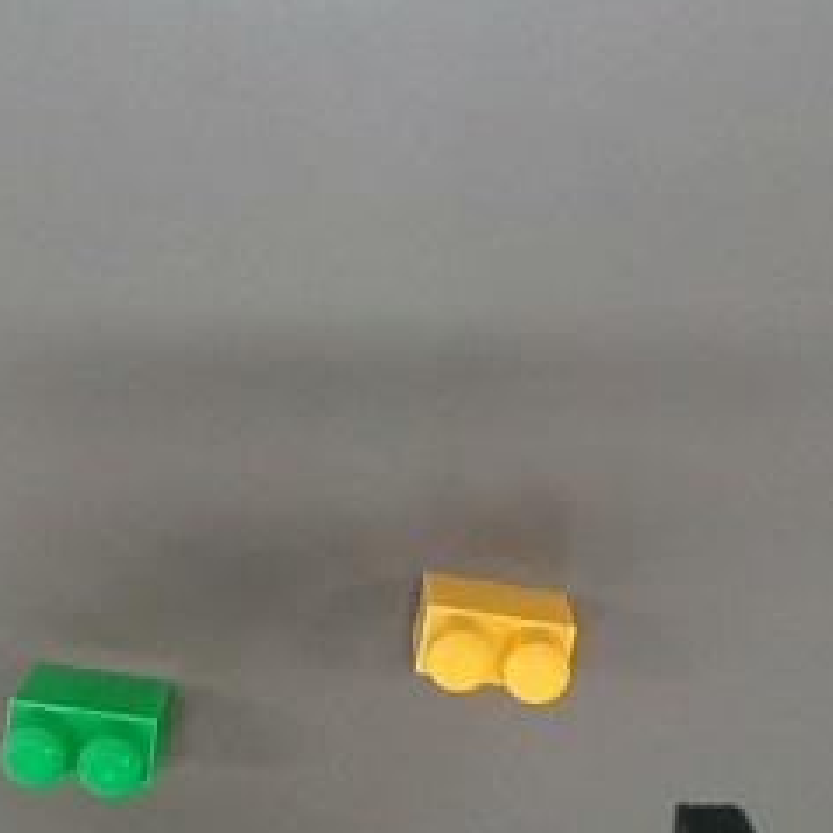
Question: Turn this picture through a full turn: is the green two-stud brick at pixel (92,733) then on the right or left of it?
Answer: left

Question: Which way should the green two-stud brick at pixel (92,733) be pushed to move it toward the middle of the photo, left or right?
Answer: right

